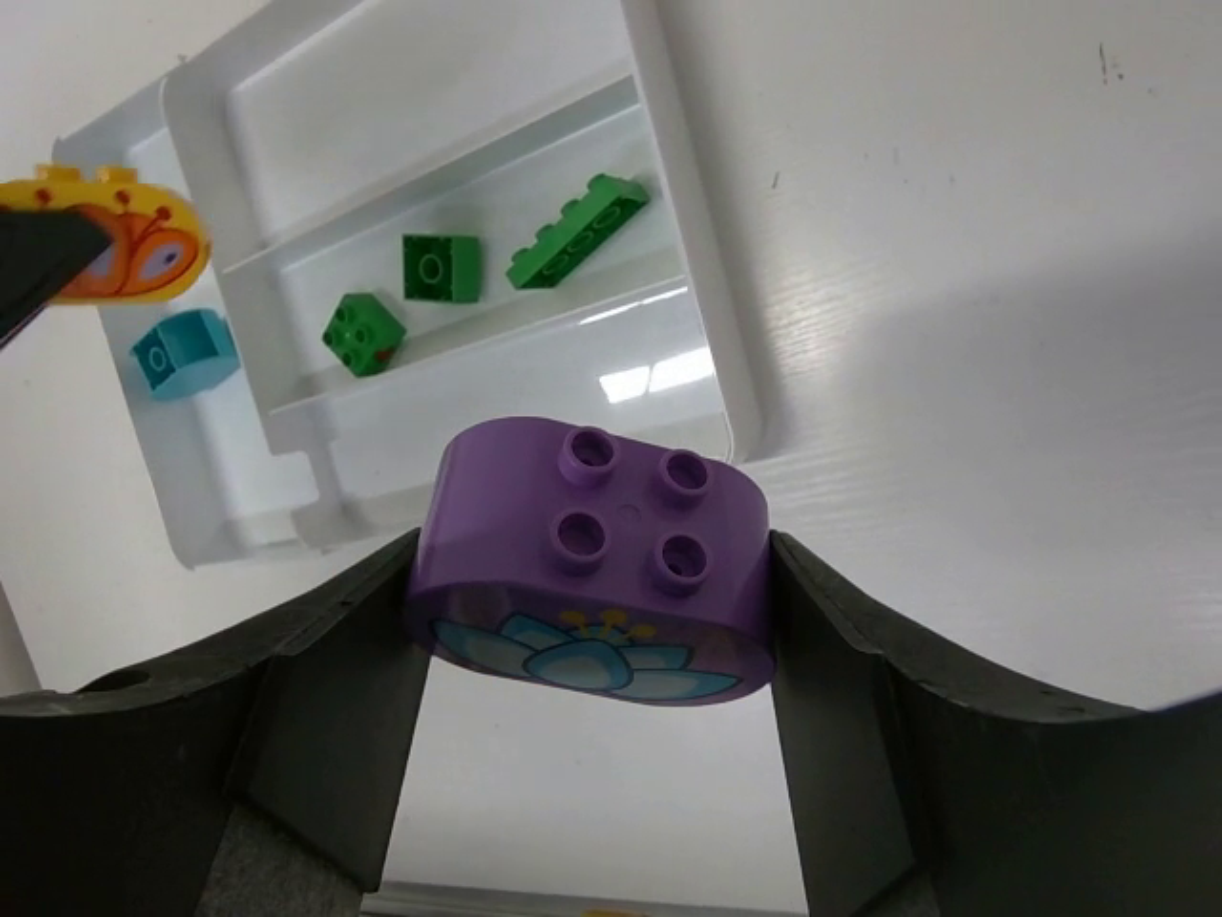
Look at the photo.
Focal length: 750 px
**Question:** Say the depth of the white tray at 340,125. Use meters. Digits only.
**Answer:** 0.39

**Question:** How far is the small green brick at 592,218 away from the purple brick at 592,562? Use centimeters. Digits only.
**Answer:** 23

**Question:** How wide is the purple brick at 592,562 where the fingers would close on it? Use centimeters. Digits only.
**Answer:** 6

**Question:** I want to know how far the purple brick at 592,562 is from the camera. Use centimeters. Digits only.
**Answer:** 11

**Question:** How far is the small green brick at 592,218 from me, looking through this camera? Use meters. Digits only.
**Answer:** 0.31

